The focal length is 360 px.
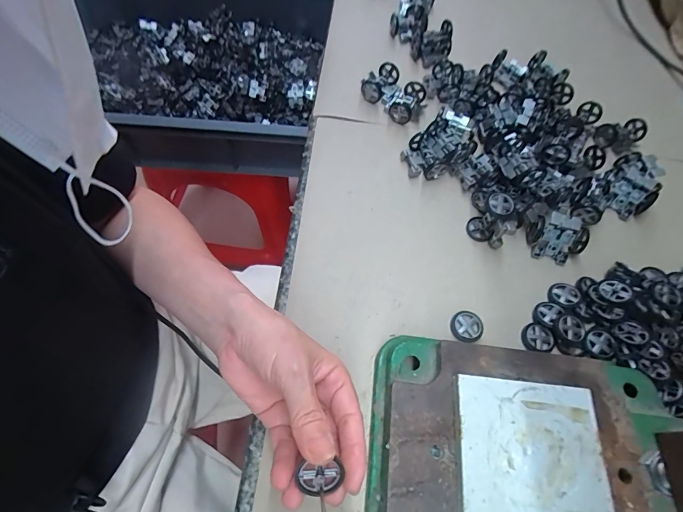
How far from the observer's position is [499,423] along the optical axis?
0.791 ft

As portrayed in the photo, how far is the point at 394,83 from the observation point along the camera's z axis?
45.5 cm

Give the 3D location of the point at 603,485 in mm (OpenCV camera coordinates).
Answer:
(165, 144, 228)

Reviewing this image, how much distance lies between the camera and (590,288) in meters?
0.335

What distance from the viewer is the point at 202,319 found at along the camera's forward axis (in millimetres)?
271

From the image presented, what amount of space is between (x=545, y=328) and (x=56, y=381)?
1.439ft

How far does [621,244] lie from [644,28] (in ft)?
1.445

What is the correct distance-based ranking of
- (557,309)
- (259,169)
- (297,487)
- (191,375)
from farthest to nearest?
1. (259,169)
2. (191,375)
3. (557,309)
4. (297,487)

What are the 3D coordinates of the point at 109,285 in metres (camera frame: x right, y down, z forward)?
(-0.229, 0.029, 0.359)

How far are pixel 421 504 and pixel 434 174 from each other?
0.297 metres

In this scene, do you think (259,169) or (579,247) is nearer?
(579,247)

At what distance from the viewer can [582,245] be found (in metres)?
0.354

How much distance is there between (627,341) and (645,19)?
55.0 cm

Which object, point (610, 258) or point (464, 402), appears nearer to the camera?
point (464, 402)

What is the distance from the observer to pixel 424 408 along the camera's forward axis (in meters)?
0.253

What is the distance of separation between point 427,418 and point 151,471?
0.974 feet

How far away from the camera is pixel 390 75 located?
1.478 feet

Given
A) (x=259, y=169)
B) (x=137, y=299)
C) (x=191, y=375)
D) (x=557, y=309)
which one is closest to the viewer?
(x=557, y=309)

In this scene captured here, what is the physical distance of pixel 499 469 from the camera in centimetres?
22.9

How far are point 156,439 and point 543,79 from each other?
1.990 ft

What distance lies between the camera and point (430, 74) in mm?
466

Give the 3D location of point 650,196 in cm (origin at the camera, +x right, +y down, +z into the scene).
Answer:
(32.3, -6.2, 38.2)

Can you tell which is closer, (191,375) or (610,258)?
(610,258)
